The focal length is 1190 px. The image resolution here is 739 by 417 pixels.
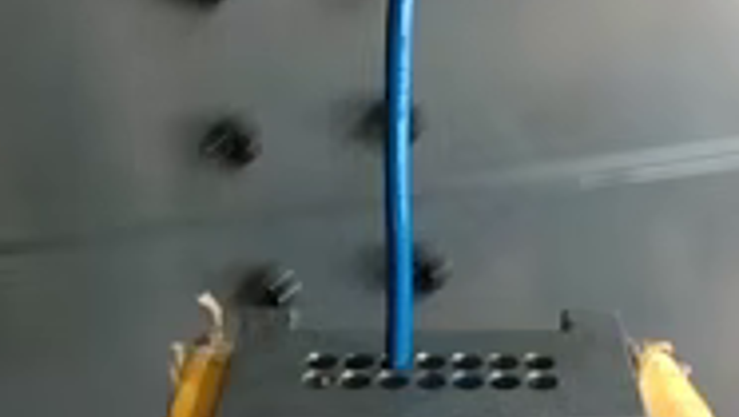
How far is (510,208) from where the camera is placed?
9.00 inches

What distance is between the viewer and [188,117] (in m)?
0.23

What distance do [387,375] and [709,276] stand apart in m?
0.13

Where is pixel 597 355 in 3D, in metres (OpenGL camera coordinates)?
(0.023, -0.015, -0.120)

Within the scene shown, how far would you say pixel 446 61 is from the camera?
0.730ft

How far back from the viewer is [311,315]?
23.4 cm

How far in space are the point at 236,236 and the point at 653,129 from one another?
0.08 metres

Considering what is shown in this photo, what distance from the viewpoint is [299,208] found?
229 millimetres

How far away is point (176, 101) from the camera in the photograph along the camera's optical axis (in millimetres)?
225

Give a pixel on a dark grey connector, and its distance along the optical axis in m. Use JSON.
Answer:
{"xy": [427, 395], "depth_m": 0.115}

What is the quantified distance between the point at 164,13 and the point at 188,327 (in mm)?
60

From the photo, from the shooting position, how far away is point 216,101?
224 millimetres

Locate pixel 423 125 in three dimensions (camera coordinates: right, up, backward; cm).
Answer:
(1.0, 1.6, -22.5)

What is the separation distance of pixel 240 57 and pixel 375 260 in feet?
0.15

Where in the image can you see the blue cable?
(403,17)

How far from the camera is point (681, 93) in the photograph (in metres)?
0.22
